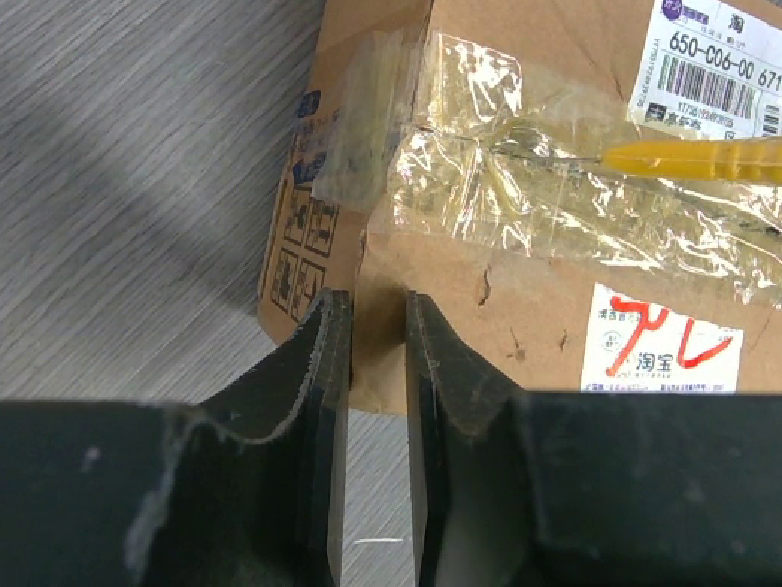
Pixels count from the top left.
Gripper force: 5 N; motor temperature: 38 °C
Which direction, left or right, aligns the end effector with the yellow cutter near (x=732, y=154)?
right
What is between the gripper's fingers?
The corner of a cardboard box
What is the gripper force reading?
5 N
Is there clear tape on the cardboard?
Yes, strips of clear, shiny tape run across it.
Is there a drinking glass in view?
No, there isn't.
